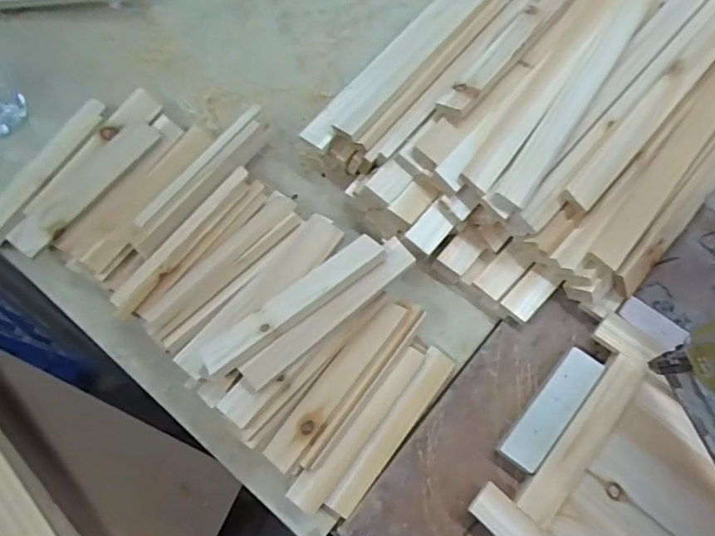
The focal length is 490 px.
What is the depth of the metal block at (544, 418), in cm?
40.9
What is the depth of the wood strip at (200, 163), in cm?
44.3
